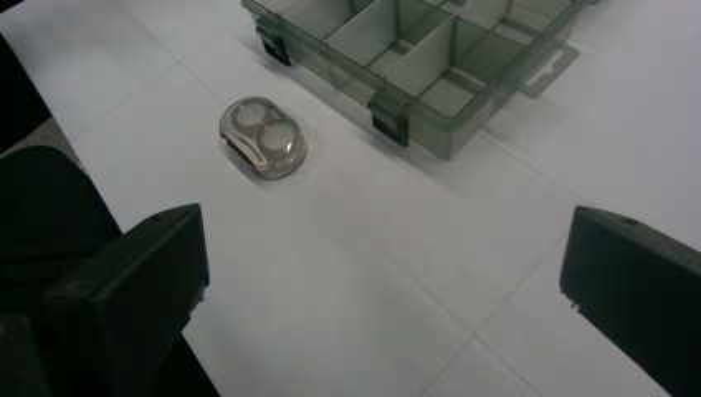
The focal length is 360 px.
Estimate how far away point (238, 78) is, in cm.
28.1
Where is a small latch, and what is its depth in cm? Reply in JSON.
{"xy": [391, 119], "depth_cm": 20.3}
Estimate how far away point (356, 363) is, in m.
0.172
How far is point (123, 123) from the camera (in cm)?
28.0
